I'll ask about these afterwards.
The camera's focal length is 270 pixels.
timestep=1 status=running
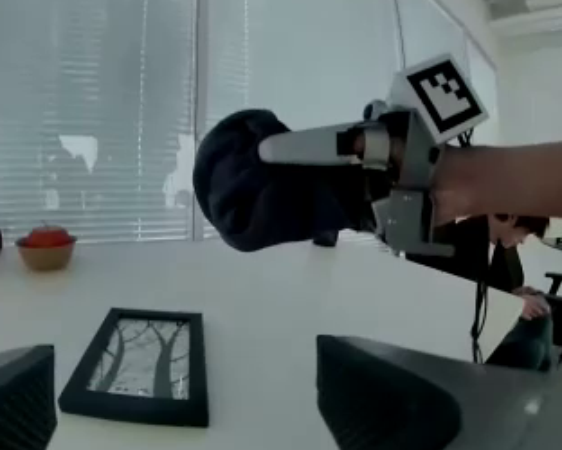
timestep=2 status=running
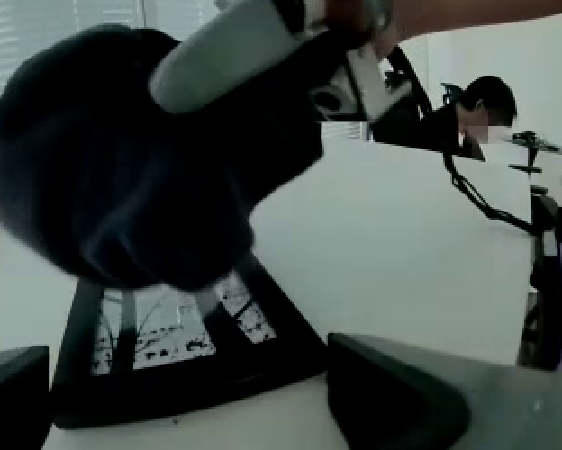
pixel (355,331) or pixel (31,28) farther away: Pixel (31,28).
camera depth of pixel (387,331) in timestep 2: 14.5 centimeters.
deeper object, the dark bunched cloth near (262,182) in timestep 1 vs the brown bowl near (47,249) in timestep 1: The brown bowl.
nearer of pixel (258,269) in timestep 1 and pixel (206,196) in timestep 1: Pixel (206,196) in timestep 1.
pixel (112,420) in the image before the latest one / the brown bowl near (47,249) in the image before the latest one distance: 34.0 centimeters.
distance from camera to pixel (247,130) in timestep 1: 24.2 centimeters.
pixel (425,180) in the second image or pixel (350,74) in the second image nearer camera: Pixel (350,74) in the second image.
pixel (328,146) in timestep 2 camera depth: 63.2 centimeters.
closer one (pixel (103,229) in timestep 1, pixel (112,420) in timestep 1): Pixel (112,420) in timestep 1.
